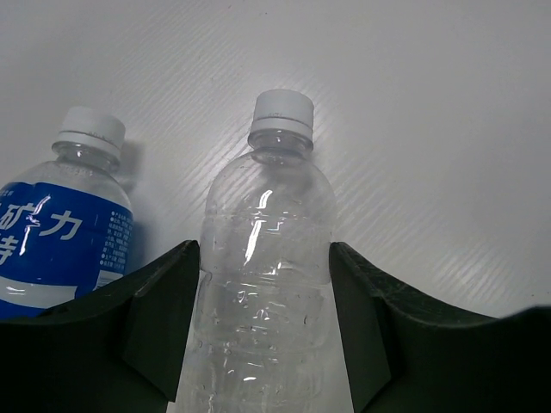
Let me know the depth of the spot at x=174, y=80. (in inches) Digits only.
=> 8.1
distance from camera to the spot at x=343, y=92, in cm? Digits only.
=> 19.9
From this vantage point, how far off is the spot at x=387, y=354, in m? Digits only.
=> 0.076
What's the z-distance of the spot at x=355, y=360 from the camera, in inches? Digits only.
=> 4.2
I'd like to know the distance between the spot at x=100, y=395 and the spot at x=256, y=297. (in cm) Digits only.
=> 10.1
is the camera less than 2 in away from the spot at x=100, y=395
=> nope
